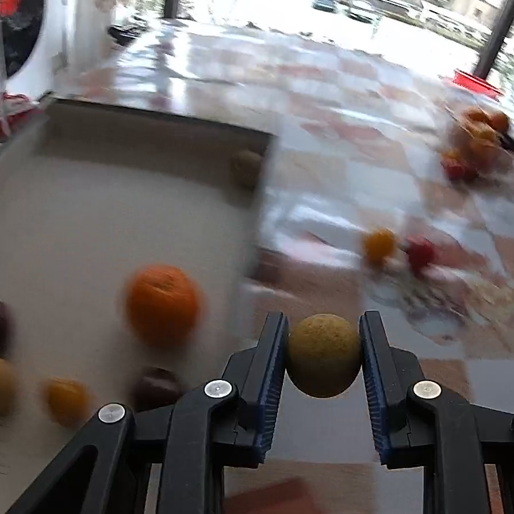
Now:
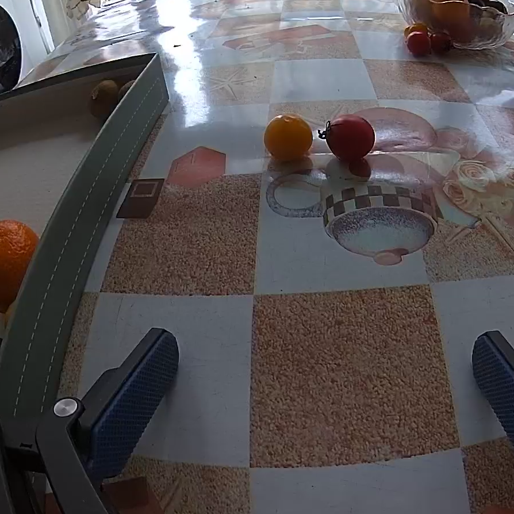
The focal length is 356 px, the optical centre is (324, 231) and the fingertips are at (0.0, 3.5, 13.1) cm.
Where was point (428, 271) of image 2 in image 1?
[463, 352]
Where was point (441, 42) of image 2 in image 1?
[471, 173]
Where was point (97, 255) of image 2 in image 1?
[240, 307]
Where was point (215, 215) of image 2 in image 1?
[330, 293]
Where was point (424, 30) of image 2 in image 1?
[459, 159]
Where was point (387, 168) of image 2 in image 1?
[438, 278]
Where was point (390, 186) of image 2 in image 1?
[440, 293]
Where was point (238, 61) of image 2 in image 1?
[319, 150]
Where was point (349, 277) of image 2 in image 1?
[421, 351]
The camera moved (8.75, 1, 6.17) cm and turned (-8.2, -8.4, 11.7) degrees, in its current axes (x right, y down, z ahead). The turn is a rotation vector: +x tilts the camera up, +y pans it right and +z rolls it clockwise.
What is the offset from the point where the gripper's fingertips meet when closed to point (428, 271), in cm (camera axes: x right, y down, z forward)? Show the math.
Same point in image 1: (463, 352)
Lens distortion: too large to triangulate
Depth by eye ~ 13.5 cm
Right of the camera ~ 4.1 cm
Down from the camera ~ 1.6 cm
Offset = (right, down, depth) - fingertips = (4.1, 1.6, 13.5) - (0.0, 3.5, 13.1) = (4.1, -1.9, 0.4) cm
If I closed now, would that point be between the fingertips? maybe
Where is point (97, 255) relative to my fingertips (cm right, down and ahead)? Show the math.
Same point in image 1: (240, 307)
Lens distortion: too large to triangulate
Depth by eye ~ 13.6 cm
Right of the camera ~ -10.2 cm
Down from the camera ~ 1.1 cm
Offset = (right, down, depth) - fingertips = (-10.2, 1.1, 13.6) - (0.0, 3.5, 13.1) = (-10.2, -2.4, 0.5) cm
If I closed now, would that point be between the fingertips? no
